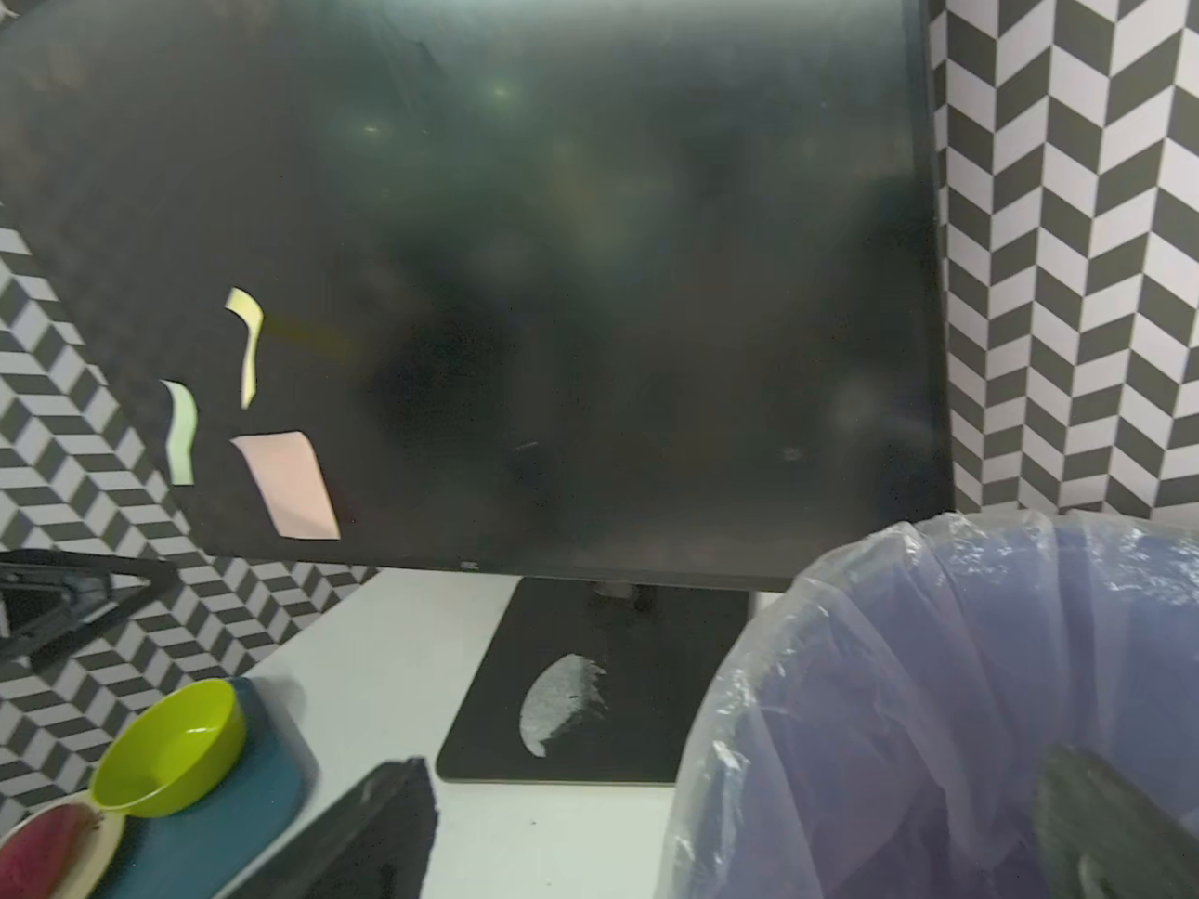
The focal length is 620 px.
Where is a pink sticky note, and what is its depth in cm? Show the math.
Location: (280, 454)
Edges: (267, 434), (320, 539)
Apparent size = √((320 - 267)² + (539 - 434)²) = 118 px
Physical size ≈ 7.8 cm
Distance = focal length × physical size / apparent size = 620 × 7.8 / 118 = 41.0 cm
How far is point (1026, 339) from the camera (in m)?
0.369
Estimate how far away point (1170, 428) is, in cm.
34.0
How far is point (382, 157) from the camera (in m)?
0.297
